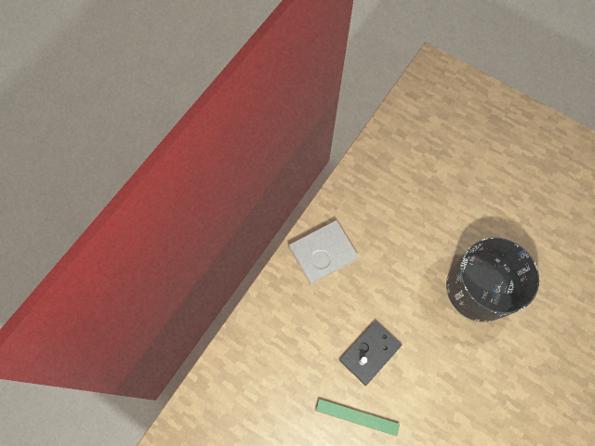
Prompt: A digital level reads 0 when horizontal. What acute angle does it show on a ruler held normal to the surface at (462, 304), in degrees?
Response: 2

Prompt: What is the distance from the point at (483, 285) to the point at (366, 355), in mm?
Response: 298

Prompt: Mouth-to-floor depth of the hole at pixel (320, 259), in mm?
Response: 7

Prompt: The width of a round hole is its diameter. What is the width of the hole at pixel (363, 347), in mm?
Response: 21

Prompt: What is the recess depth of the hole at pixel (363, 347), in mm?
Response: 15

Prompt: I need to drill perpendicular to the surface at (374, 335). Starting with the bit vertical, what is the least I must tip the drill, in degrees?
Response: 0

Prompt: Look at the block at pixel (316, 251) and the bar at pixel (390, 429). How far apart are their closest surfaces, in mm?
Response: 233

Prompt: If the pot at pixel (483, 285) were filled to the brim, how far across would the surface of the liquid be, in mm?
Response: 148

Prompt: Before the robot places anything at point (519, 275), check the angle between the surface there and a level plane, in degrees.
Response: 88

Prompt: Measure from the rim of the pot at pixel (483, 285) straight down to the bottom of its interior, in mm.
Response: 110

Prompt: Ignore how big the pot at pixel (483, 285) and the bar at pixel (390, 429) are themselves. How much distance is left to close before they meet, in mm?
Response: 262

